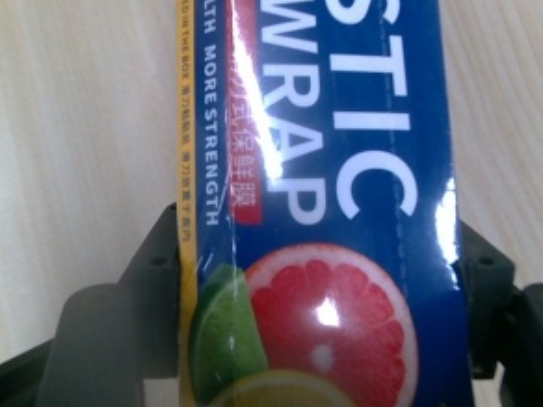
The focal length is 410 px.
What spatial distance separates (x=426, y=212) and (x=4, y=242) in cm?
15.9

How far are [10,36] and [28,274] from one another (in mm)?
98

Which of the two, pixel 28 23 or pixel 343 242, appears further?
pixel 28 23

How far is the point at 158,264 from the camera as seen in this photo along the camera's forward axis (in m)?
0.07

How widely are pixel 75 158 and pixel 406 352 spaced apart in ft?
0.47

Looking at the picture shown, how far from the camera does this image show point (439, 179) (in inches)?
2.51

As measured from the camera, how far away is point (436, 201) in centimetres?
6.4

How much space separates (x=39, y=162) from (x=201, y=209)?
126mm

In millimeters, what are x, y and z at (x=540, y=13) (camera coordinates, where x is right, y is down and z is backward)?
(108, -76, -163)

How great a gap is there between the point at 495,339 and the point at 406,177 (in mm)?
34

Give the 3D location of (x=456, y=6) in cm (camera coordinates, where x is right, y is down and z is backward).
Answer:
(7.5, -8.0, -16.3)

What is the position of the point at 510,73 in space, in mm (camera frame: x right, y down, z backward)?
(95, -52, -160)

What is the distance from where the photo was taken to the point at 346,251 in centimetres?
6.2

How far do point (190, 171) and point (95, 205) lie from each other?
10.8cm

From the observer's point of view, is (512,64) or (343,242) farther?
(512,64)

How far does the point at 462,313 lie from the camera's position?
63mm

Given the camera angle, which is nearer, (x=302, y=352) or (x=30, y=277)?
(x=302, y=352)

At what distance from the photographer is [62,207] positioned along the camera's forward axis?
0.16m

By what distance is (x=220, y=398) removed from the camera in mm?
61

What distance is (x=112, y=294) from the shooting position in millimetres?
66

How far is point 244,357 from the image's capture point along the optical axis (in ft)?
0.20
